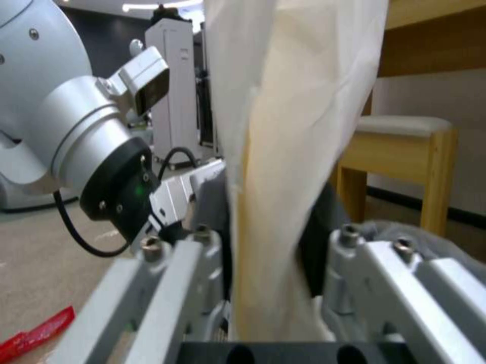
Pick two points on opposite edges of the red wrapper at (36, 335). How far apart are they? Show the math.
Actual size ~ 4.9 cm
Opposite edges: (33, 329), (41, 345)
Apparent size = sqrt((41 - 33)**2 + (345 - 329)**2) = 18 px
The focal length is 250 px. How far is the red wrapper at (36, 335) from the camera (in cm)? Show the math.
Distance from the camera = focal length * actual size / apparent size = 250 * 4.9 / 18 = 68.1 cm
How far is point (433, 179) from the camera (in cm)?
75.1
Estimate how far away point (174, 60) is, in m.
2.110
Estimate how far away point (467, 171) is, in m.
1.184
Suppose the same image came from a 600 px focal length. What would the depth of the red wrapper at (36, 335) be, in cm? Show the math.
Distance from the camera = focal length * actual size / apparent size = 600 * 4.9 / 18 = 163.3 cm
